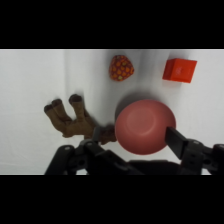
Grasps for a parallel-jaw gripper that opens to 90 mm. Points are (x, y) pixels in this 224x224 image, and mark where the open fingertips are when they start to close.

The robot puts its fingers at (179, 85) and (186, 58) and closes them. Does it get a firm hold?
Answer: Yes

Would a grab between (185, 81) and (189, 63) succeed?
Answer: No

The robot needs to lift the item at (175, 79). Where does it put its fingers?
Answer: [[171, 86], [182, 54]]

